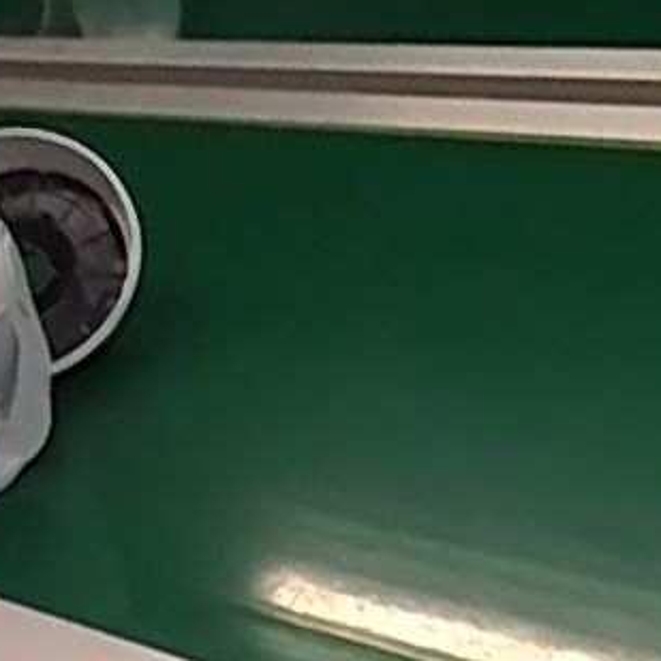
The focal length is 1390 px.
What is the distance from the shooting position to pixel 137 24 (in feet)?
4.424

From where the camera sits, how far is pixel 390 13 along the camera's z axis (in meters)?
1.590

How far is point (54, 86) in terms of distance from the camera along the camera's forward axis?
978 mm

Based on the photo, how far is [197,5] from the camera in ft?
4.609

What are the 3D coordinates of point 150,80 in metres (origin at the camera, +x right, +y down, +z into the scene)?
(-0.129, -0.179, 0.994)

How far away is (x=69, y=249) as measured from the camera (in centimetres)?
63.6

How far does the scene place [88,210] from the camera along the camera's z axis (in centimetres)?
64.0

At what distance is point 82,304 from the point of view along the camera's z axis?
0.631m

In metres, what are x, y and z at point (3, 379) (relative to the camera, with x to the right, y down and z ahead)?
(-0.131, 0.020, 0.554)

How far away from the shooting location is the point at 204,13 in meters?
1.415

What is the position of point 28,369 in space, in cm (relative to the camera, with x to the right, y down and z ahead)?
(-12.3, 1.6, 56.2)

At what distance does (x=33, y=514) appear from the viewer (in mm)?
563
